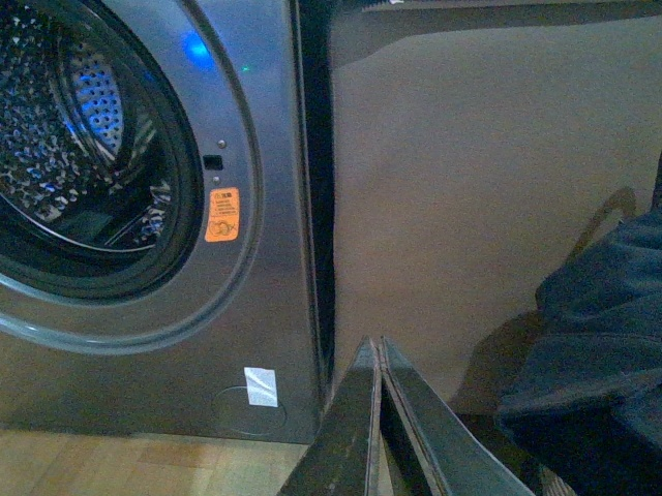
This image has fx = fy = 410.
Operator: Camera-to-surface at x=76, y=460 range?
Robot: about 67.2 cm
Operator: The surface at x=329, y=436 vs the surface at x=438, y=336: is the first one farther from the camera?
Robot: no
Operator: How distant is the surface at x=329, y=436 from the surface at x=584, y=455?
Robot: about 24.2 cm
Operator: Which of the two, the surface at x=175, y=113 or the surface at x=564, y=317, is further from the camera?
Robot: the surface at x=175, y=113
